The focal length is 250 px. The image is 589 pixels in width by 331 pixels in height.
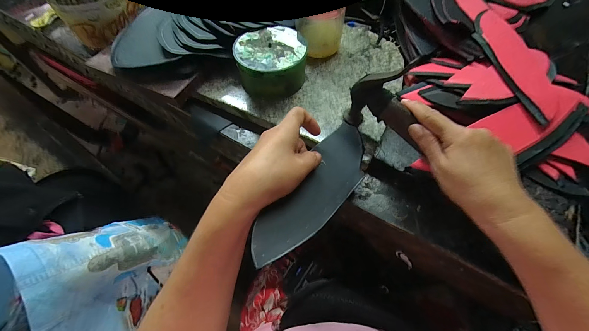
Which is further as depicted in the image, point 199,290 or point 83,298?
point 83,298

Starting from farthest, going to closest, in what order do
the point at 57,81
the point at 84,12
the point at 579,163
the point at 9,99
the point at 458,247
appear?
the point at 57,81 → the point at 9,99 → the point at 84,12 → the point at 579,163 → the point at 458,247

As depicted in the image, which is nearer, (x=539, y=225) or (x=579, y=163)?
(x=539, y=225)

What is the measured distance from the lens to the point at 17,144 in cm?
66.7

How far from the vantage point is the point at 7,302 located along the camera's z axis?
1.006 feet

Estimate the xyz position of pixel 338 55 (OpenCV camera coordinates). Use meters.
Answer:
(0.075, -0.188, 0.423)

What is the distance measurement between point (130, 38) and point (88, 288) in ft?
1.18

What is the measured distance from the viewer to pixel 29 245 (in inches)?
11.76

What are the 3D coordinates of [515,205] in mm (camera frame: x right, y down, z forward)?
(191, 35, 215)

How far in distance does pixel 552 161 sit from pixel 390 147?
0.19 meters

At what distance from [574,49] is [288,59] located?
1.710 ft

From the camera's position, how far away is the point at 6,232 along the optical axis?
1.232ft

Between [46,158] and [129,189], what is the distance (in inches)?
18.07

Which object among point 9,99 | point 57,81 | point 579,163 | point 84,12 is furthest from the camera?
point 57,81

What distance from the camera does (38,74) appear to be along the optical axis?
1.26 meters

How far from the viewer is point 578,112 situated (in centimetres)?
31.6

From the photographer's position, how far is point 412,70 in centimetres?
38.4

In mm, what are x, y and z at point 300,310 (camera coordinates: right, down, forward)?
(9, 194, 332)

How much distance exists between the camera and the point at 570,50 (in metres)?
0.44

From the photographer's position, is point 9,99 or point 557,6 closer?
point 557,6

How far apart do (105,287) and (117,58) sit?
32.7 cm

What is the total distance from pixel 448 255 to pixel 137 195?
118.0 centimetres

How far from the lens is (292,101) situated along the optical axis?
368 millimetres
